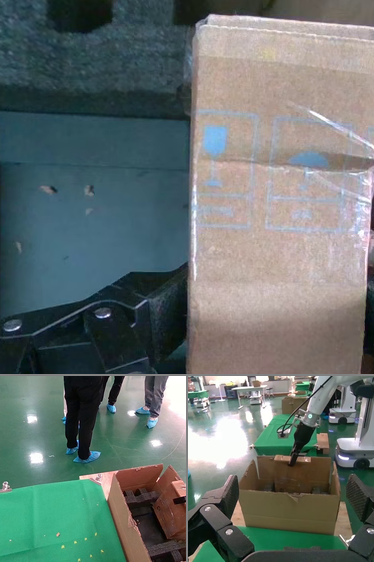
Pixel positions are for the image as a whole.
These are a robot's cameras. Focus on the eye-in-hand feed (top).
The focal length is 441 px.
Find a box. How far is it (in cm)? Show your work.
Pixel: (281, 224)
Edges: (190, 230), (369, 234)
Apparent size = sqrt((369 - 190)^2 + (234 - 230)^2) = 179 px
Physical size ≈ 5.1 cm
Depth = focal length * physical size / apparent size = 441 * 5.1 / 179 = 12.6 cm
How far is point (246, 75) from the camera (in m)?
0.115
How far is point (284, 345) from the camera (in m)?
0.128
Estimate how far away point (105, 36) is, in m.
0.279
